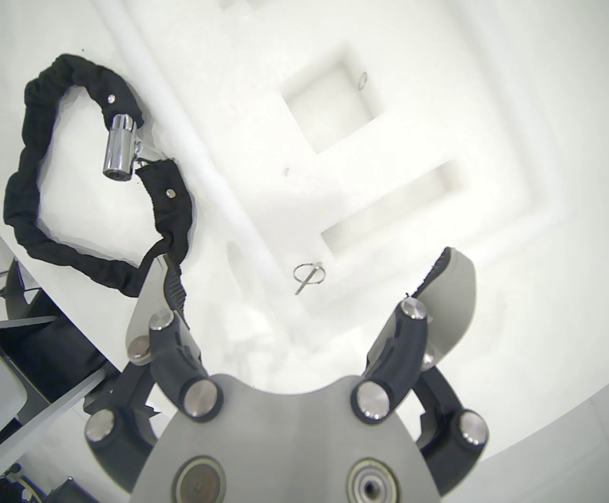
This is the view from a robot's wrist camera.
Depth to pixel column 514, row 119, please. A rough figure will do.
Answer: 13 centimeters
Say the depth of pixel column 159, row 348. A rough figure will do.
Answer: 7 centimeters
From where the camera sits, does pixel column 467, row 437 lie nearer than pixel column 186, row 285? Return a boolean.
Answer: true
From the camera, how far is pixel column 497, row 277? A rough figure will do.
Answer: 19 centimeters
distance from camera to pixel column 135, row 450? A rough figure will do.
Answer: 6 centimeters
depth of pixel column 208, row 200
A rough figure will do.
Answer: 20 centimeters
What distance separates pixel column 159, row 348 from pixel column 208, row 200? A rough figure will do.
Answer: 15 centimeters
